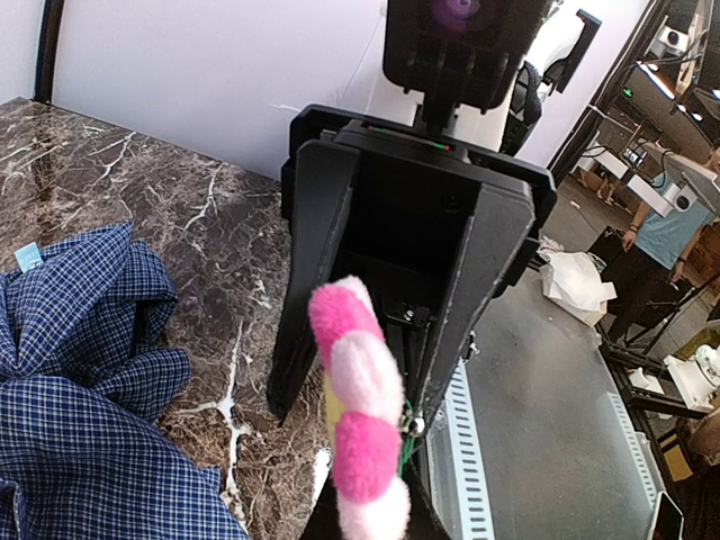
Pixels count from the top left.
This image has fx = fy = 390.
1. To lose sight of the garment at (88, 469) as quickly as possible by panning, which way should the camera go, left or right?
right
2. As a diptych made by cutting this image in two, which panel omits the part of the garment at (88, 469), left or right?
right
3. Would lifting the light-blue tag at (28, 255) straight up in the picture leave it on the left side of the image?
yes
